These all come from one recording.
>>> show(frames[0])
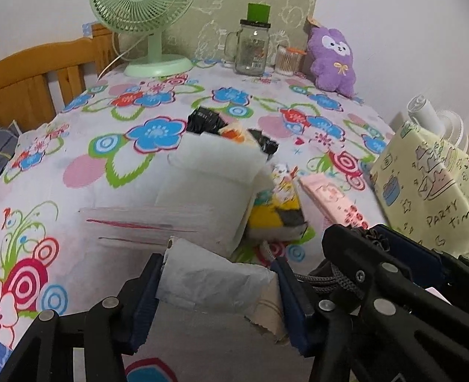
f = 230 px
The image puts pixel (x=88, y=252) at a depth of 15.3 cm.
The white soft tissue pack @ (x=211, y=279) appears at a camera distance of 9.5 cm.
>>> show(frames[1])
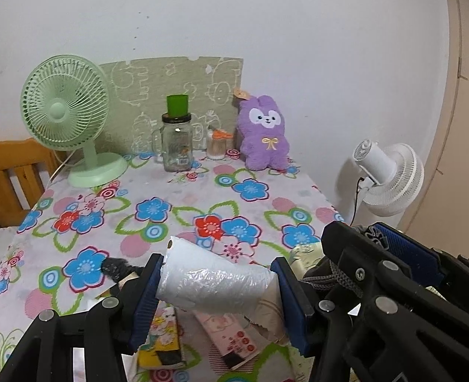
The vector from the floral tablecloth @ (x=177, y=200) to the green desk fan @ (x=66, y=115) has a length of 29.3 cm.
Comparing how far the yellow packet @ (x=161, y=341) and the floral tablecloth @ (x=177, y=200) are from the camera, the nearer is the yellow packet.
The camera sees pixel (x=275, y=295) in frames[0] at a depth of 9.5 cm.
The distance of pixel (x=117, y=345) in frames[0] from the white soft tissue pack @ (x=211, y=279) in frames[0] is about 5.0 cm.
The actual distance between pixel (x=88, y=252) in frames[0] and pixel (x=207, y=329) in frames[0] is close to 11.3 cm.
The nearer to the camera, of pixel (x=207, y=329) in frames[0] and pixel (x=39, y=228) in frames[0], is pixel (x=207, y=329) in frames[0].
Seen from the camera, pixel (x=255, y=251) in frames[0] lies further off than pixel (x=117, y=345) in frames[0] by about 12.3 cm.
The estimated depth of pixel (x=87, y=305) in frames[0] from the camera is 12.3 cm.
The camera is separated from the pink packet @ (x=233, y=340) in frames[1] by 22.2 cm.
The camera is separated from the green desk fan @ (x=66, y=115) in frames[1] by 33.6 cm.
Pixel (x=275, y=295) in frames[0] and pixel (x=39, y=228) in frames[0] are 21.3 cm apart.
